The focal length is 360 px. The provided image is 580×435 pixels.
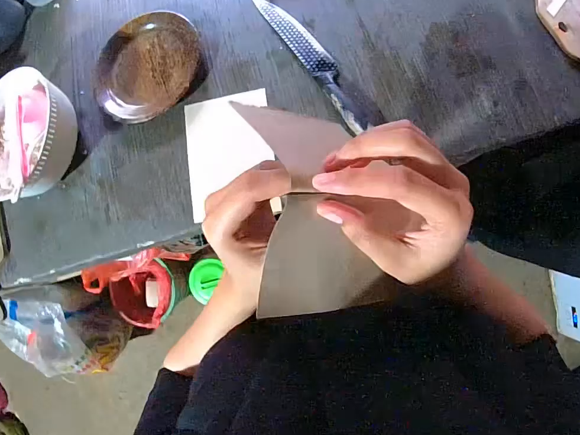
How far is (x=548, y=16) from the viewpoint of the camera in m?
0.433

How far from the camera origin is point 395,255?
0.691 ft

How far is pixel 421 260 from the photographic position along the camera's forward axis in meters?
0.208

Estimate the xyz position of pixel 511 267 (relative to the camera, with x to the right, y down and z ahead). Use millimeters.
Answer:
(944, 217, 1331)

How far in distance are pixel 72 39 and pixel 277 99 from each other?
0.433m

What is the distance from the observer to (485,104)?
1.487ft

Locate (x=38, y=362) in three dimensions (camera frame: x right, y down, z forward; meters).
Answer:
(-0.822, 0.483, 0.908)

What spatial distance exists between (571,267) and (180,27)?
0.947 metres

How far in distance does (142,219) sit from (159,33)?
0.297 m

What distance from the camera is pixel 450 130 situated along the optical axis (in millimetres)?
458

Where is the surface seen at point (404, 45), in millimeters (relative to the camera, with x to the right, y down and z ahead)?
(167, -249, 466)

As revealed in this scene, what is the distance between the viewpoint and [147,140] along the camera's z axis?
0.509m

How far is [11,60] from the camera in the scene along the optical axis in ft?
1.766

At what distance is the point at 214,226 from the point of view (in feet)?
0.693

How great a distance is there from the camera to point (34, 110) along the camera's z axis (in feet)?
1.499
